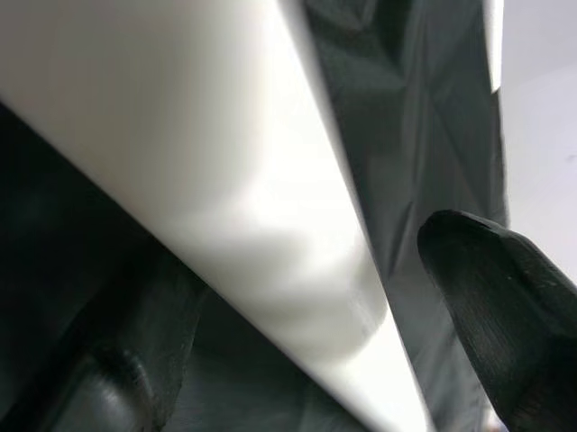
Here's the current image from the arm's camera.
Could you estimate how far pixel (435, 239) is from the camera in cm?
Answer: 8.6 cm
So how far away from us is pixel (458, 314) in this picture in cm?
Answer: 8.0 cm
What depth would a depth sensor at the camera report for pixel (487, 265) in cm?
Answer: 7.0 cm
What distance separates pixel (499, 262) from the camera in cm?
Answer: 6.7 cm
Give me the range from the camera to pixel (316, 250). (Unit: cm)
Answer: 7.9 cm
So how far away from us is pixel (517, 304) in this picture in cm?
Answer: 6.2 cm
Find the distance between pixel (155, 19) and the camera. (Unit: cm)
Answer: 7.5 cm
